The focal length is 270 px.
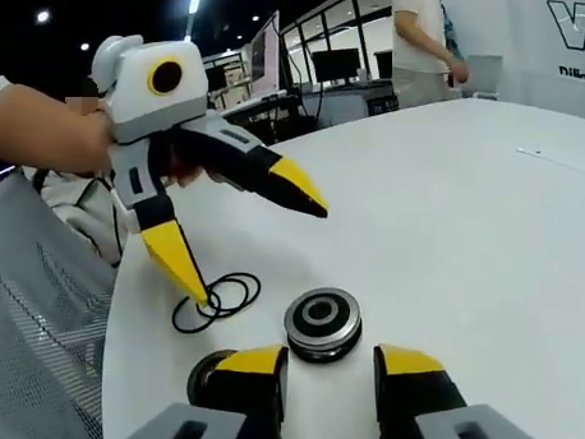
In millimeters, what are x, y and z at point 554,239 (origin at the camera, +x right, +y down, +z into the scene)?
(211, 16, 142)

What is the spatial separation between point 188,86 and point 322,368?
0.199 meters

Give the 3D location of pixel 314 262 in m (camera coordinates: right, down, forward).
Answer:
(0.017, 0.034, 0.211)

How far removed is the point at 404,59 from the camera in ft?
3.369

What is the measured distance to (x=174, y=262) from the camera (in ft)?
0.403

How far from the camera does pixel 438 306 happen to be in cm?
13.9

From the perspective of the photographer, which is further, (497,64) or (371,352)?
(497,64)

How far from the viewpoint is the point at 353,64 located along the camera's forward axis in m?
2.259

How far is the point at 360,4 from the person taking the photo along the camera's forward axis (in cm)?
292.1

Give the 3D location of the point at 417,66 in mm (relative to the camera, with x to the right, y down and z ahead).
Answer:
(551, -706, 1003)

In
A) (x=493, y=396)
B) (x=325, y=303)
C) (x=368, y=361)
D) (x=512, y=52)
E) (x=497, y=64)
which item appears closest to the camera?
(x=493, y=396)

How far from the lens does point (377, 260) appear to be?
0.192 meters

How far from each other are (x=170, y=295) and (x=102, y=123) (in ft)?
0.520

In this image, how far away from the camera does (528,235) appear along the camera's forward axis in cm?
15.9

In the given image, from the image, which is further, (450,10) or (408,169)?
(450,10)

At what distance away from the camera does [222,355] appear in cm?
12.8

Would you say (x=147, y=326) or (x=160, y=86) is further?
(x=147, y=326)

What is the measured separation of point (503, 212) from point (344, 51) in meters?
2.575

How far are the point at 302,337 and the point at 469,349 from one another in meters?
0.090

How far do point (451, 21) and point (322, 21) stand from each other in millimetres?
2688

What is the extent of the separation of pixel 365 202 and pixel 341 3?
442.9 cm

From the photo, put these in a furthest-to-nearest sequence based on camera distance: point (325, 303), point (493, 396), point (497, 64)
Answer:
point (497, 64) > point (325, 303) > point (493, 396)

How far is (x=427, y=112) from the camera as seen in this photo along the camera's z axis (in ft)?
2.148
